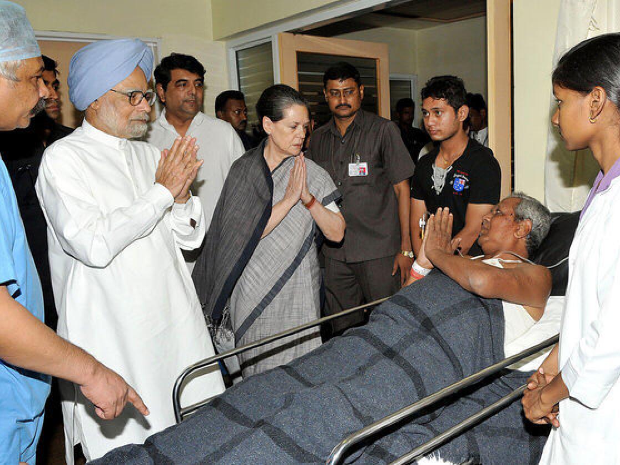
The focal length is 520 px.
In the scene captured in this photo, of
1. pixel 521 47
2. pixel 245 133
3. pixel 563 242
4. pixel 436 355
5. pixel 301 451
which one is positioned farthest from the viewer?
pixel 245 133

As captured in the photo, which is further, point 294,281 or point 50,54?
point 50,54

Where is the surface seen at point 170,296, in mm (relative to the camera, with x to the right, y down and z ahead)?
(-545, 251, 2010)

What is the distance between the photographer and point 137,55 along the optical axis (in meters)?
2.00

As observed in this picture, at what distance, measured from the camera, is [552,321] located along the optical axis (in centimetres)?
212

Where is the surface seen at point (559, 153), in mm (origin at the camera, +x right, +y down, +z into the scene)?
(1315, -417, 2726)

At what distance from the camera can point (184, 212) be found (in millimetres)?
2129

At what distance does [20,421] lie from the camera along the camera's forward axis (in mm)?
1376

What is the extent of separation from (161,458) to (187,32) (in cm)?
449

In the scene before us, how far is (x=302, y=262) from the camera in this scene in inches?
102

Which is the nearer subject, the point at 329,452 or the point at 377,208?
the point at 329,452

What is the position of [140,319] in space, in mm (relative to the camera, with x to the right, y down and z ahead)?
(-631, 325, 1920)

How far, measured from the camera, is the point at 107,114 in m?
1.98

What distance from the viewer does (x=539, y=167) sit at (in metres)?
2.95

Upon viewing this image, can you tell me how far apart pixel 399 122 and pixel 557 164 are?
413cm

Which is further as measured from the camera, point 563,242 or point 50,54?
point 50,54

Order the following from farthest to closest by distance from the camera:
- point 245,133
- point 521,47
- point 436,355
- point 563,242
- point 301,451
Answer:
1. point 245,133
2. point 521,47
3. point 563,242
4. point 436,355
5. point 301,451

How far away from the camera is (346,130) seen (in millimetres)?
3359

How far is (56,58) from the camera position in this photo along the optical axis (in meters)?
4.46

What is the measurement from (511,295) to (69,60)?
4.11 m

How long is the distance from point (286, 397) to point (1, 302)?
86 cm

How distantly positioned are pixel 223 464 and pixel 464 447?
796 millimetres

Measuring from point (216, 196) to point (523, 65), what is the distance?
81.0 inches
